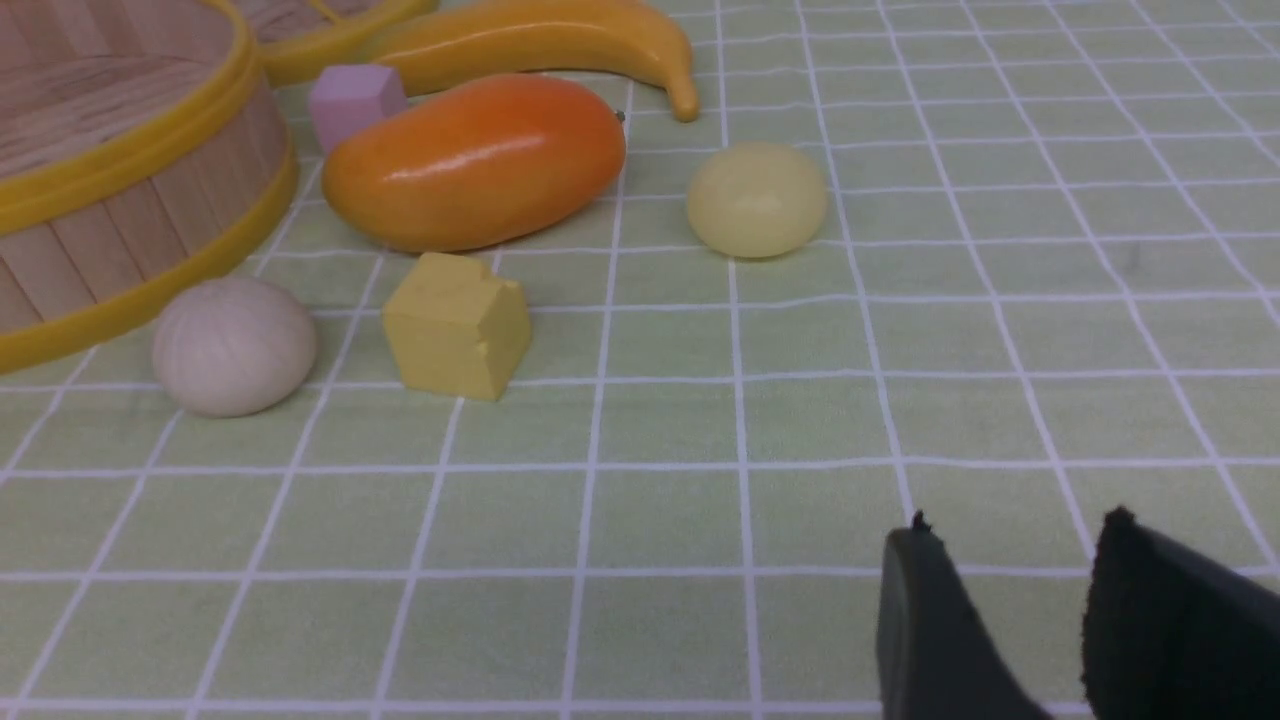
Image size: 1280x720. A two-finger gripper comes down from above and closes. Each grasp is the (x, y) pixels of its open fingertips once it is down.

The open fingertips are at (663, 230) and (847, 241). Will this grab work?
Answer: Yes

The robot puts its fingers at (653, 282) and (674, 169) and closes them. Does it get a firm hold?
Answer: No

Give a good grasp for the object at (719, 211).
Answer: [[647, 221], [868, 225]]

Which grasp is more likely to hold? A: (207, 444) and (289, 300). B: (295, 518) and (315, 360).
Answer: A

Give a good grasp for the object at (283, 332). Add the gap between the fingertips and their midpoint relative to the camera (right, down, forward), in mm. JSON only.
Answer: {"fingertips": [[137, 412], [348, 326]], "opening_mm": 74, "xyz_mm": [-146, -3, 322]}

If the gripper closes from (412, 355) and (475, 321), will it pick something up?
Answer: No

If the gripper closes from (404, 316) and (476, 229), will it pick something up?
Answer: No

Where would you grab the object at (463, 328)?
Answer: [[350, 388], [529, 292]]

